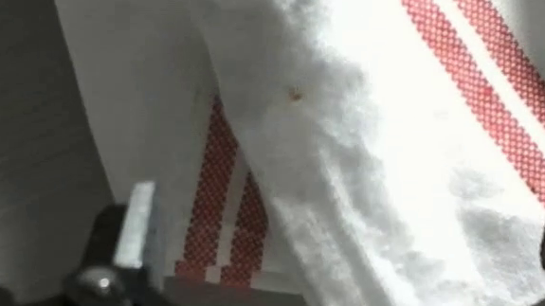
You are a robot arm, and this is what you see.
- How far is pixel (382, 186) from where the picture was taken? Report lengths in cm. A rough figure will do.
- 18 cm.
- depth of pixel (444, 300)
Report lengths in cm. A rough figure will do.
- 19 cm.
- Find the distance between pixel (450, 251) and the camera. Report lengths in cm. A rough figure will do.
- 19 cm.
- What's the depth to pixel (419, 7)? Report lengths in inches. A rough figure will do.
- 7 in.
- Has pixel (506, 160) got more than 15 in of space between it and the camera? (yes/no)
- No.
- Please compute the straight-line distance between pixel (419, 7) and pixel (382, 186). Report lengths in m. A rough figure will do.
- 0.05 m.
